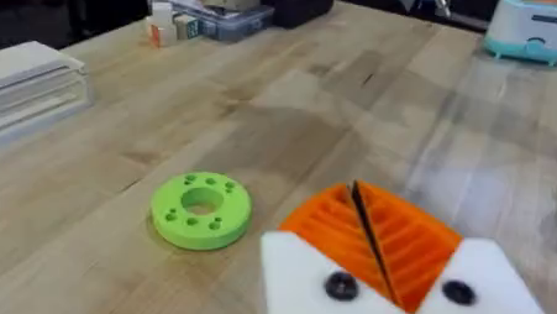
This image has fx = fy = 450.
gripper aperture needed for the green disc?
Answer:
8.6 centimeters.
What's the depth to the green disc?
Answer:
41.7 centimeters.
